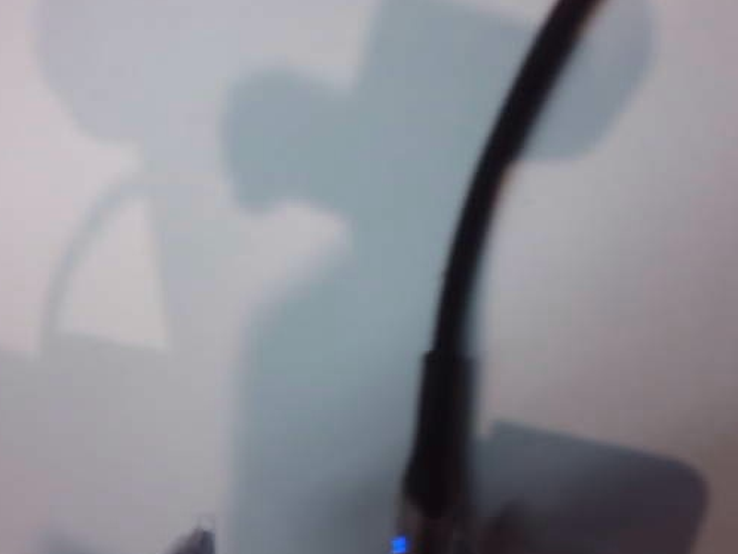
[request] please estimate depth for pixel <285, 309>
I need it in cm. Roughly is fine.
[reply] roughly 11cm
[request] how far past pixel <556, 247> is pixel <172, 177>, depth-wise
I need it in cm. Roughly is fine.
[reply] roughly 2cm
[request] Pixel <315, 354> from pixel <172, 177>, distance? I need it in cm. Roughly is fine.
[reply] roughly 4cm
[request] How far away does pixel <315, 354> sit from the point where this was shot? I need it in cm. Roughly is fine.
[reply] roughly 11cm
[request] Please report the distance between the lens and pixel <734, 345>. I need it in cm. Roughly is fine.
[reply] roughly 9cm
